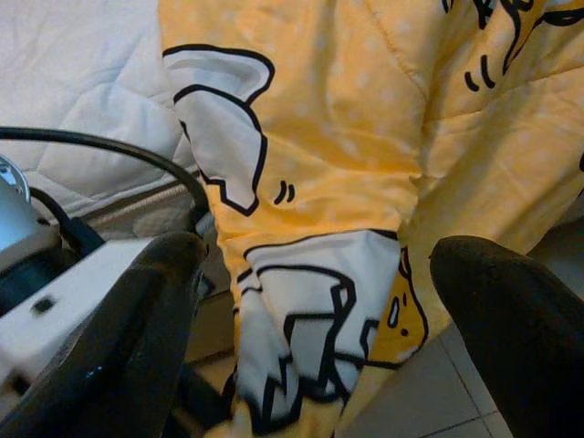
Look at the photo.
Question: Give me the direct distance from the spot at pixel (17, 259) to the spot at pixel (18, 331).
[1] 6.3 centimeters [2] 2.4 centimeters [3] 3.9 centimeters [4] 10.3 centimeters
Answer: [3]

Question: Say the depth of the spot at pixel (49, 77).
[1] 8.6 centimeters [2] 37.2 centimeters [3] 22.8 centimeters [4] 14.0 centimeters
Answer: [2]

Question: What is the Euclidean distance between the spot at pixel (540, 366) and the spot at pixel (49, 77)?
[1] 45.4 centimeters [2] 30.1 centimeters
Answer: [1]

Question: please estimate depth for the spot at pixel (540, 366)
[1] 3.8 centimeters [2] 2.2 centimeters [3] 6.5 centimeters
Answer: [3]

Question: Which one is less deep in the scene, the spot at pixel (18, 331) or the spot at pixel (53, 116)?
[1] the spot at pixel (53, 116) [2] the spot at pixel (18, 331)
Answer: [2]

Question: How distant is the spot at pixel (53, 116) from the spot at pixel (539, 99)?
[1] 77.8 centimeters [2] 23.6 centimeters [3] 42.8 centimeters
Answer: [3]

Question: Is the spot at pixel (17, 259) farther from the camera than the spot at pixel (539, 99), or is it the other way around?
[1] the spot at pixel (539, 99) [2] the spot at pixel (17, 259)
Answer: [1]

